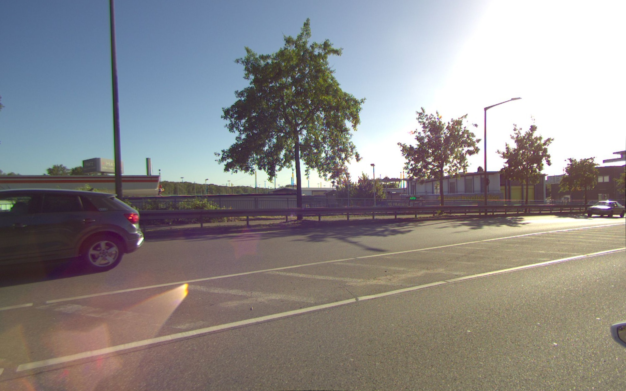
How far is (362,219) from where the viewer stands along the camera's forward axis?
56.1 ft

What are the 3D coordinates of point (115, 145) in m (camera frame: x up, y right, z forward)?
(1.67, -6.55, 10.55)

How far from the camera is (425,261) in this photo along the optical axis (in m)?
7.56

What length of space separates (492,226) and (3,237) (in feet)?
58.9

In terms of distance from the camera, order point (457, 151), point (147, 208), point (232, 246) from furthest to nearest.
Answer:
point (457, 151) > point (232, 246) > point (147, 208)

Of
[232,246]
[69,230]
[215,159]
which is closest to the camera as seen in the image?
[69,230]

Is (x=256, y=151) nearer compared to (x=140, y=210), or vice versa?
(x=140, y=210)

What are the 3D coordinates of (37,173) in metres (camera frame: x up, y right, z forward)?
(1.31, -15.52, 17.91)

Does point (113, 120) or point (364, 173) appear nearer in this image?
point (113, 120)

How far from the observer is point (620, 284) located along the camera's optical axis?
5774mm

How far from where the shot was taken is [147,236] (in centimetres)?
657

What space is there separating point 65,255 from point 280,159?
13294 millimetres

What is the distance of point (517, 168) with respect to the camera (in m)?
29.9

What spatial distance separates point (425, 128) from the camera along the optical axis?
918 inches

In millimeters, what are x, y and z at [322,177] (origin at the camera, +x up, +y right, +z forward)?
(1143, 437, 18775)

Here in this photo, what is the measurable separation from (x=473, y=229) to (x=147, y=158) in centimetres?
1937

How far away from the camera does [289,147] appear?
16.4 metres

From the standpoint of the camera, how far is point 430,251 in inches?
355

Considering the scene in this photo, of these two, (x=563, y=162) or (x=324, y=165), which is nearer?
(x=324, y=165)

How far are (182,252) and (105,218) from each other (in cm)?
167

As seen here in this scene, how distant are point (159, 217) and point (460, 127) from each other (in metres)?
20.4

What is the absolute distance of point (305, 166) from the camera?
61.3ft

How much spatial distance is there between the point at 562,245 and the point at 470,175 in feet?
135
